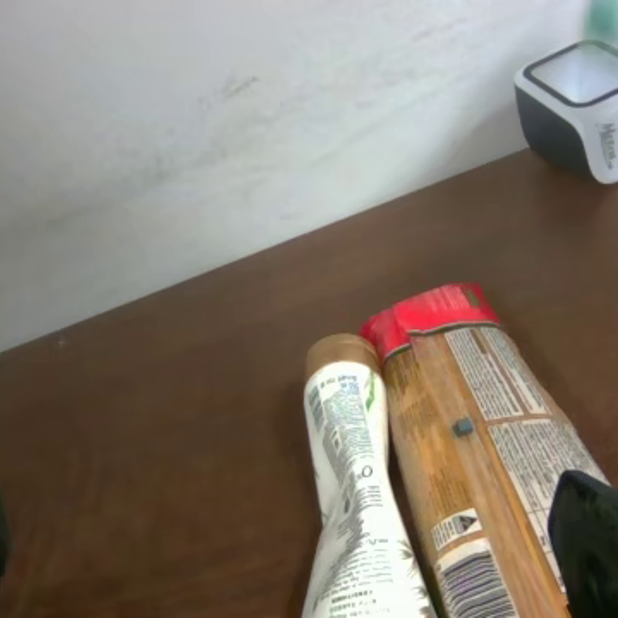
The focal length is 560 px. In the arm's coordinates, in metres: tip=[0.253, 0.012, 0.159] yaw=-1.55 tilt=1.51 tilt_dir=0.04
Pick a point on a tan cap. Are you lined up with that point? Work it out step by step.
Tan cap: pixel (342, 345)
Spot straight below the gripper: below the image
Offset right in the image ≈ -0.007 m
Offset up in the image ≈ 0.208 m
Image right, in the arm's axes = (cos(yaw), sin(yaw)) = (cos(-1.55), sin(-1.55)) = (0.021, -1.000)
Image up, in the arm's axes = (-sin(yaw), cos(yaw)) = (1.000, 0.021)
Move = offset right × image right + offset up × image up = -0.007 × (0.021, -1.000) + 0.208 × (1.000, 0.021) = (0.208, 0.011) m
Goal = tip + move = (0.253, 0.012) + (0.208, 0.011) = (0.461, 0.023) m
Length of the move = √(0.208² + 0.011²) = 0.208 m
Lined up (within 0.02 m)? 0.208 ≥ 0.02, so no
